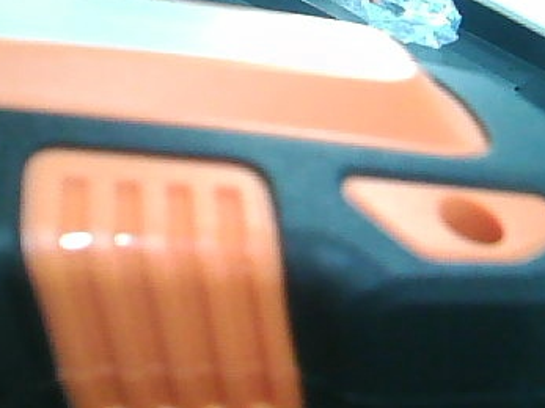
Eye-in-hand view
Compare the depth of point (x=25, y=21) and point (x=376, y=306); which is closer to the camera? Point (x=376, y=306)
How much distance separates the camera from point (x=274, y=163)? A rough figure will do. 0.07 m
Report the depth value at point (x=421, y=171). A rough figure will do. 0.07 m
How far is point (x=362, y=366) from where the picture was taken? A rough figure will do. 0.06 m
